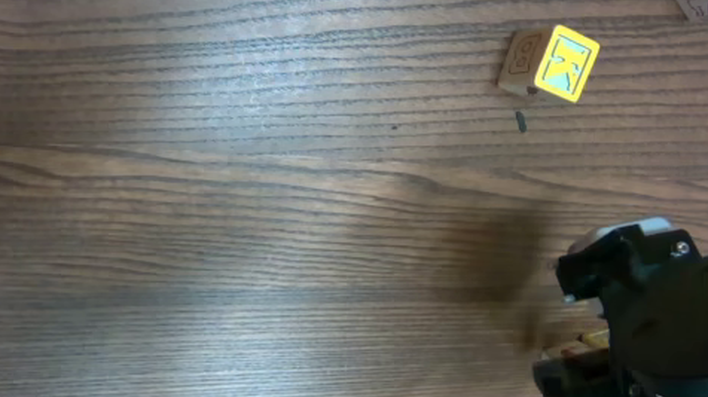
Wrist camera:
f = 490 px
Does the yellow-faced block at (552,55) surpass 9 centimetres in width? no
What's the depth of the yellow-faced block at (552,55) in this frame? 9.2 inches
